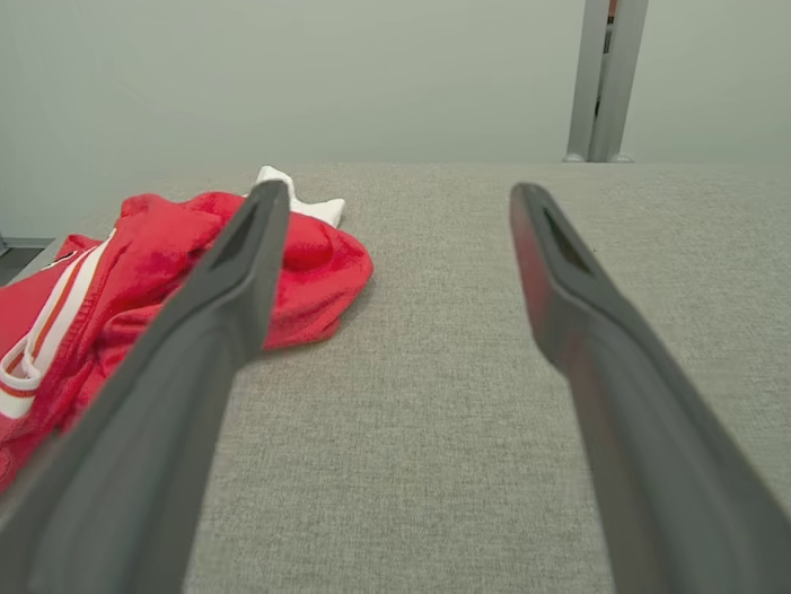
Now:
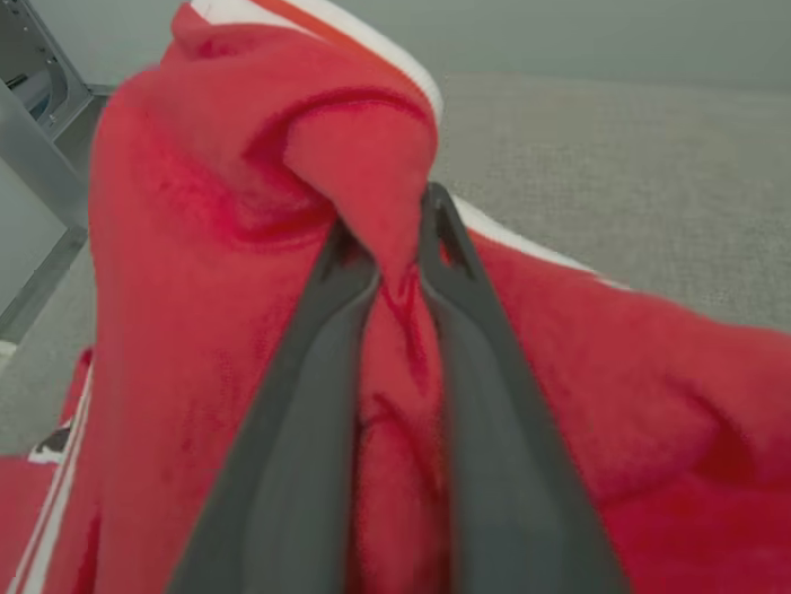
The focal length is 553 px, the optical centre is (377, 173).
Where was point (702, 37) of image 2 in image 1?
[451, 170]
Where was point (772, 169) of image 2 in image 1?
[419, 179]
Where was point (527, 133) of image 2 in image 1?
[309, 177]
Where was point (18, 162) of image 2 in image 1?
out of view
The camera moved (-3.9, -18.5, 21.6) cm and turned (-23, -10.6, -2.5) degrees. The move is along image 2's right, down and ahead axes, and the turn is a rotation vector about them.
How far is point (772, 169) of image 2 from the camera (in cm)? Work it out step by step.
Match in image 1: (419, 179)
Lens distortion: small
With the camera's turn undone = (419, 179) rotated by (23, 10.6, 2.5) degrees = (539, -55)
Shift in x = 539 - 772 = -233 px
Pixels from centre = 539 - 377 = 162 px
Depth = (focal length * move right - pixels from centre * move ahead) / shift = (553 * (-3.9) - 162 * 21.6) / (-233) = (-2156.7 - 3499.2) / (-233) = -5655.9 / (-233) = 24.3 cm
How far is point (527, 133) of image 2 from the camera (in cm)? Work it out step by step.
Match in image 1: (309, 177)
Lens distortion: small
With the camera's turn undone = (309, 177) rotated by (23, 10.6, 2.5) degrees = (417, -58)
Shift in y = -58 - 133 = -191 px
Pixels from centre = -58 - 173 = -231 px
Depth = (focal length * move down - pixels from centre * move ahead) / shift = (553 * (-18.5) - (-231) * 21.6) / (-191) = (-10230.5 - (-4989.6)) / (-191) = -5240.9 / (-191) = 27.4 cm
